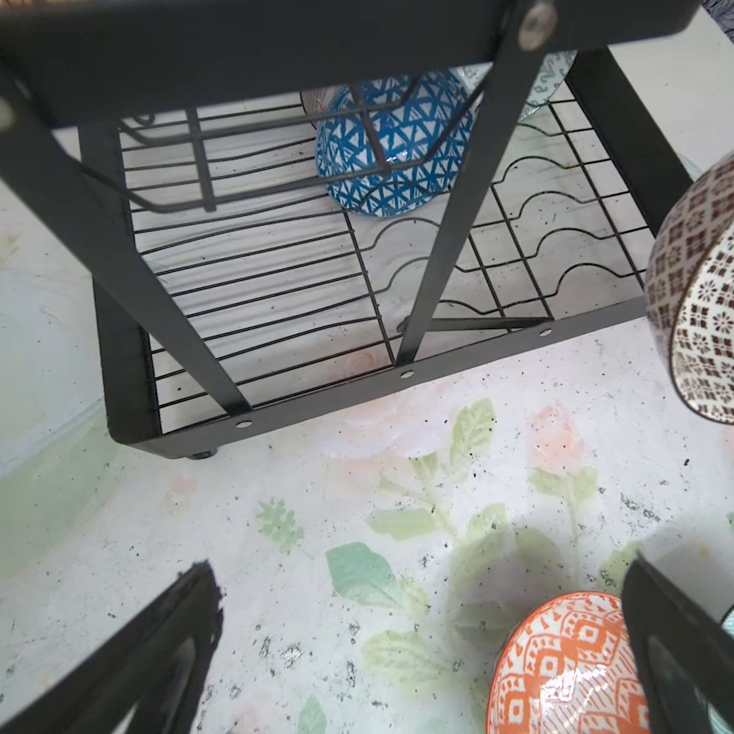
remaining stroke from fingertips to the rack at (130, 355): 15.9cm
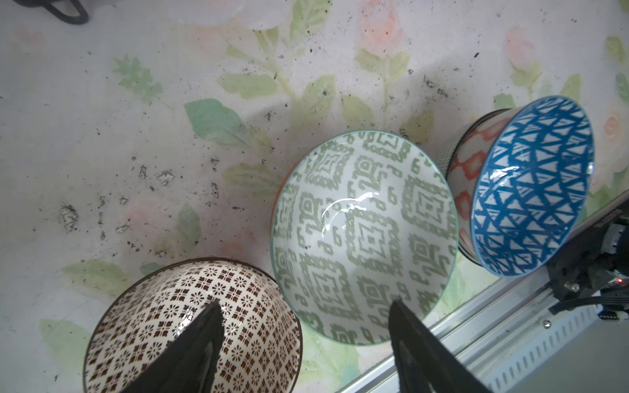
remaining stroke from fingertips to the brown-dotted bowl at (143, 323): 3.3cm
